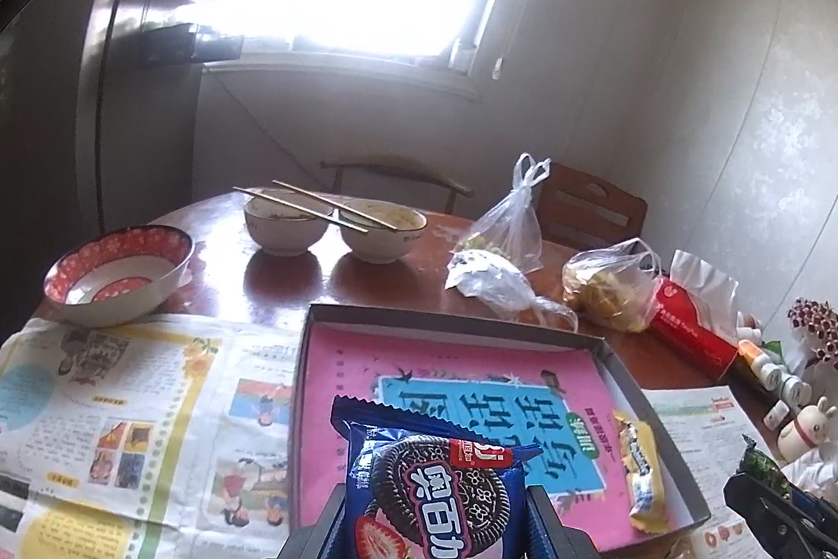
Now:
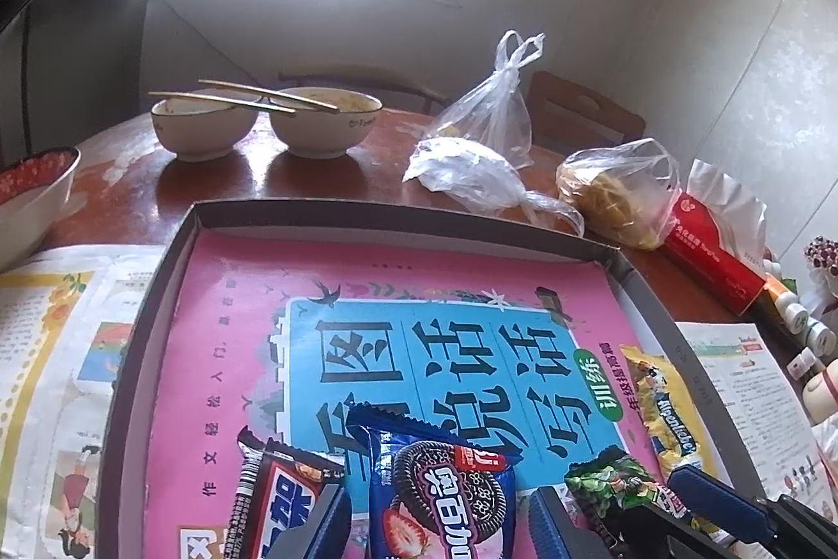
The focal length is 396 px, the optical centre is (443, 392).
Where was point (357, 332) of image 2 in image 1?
[425, 400]
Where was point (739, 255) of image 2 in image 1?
[715, 329]
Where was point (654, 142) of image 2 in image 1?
[639, 242]
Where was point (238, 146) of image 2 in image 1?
[312, 247]
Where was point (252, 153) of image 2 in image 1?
[322, 252]
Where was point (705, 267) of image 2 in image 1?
[685, 342]
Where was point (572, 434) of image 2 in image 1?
[562, 465]
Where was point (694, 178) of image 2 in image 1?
[675, 267]
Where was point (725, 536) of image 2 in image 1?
[670, 529]
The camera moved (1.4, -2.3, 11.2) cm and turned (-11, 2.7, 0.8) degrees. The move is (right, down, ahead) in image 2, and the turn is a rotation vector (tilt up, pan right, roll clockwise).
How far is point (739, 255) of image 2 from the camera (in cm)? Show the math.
In image 1: (715, 329)
Lens distortion: too large to triangulate
Estimated depth ≈ 38.3 cm
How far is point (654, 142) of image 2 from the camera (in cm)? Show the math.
In image 1: (639, 242)
Lens distortion: too large to triangulate
Estimated depth ≈ 34.7 cm
